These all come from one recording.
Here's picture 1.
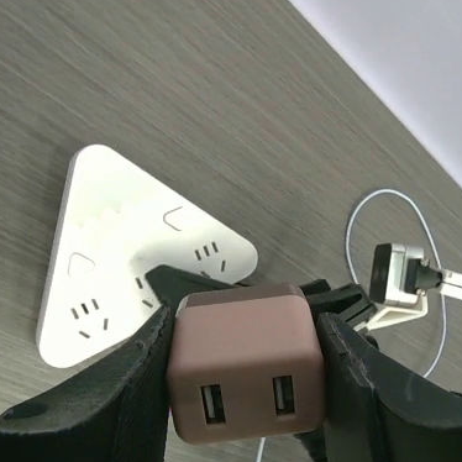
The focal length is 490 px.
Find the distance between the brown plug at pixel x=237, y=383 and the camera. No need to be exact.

12 cm

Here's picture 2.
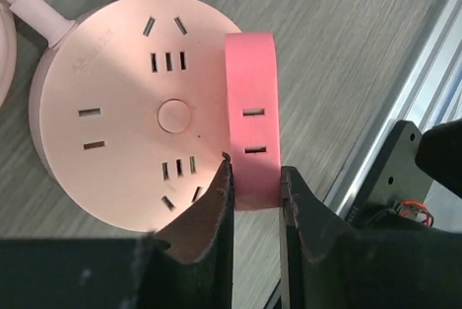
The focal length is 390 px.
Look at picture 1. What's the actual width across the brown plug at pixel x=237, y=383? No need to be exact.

4 cm

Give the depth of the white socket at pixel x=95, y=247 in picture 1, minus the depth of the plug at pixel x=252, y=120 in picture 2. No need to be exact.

17 cm

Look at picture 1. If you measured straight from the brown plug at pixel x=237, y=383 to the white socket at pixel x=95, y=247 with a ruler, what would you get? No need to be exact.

20 cm

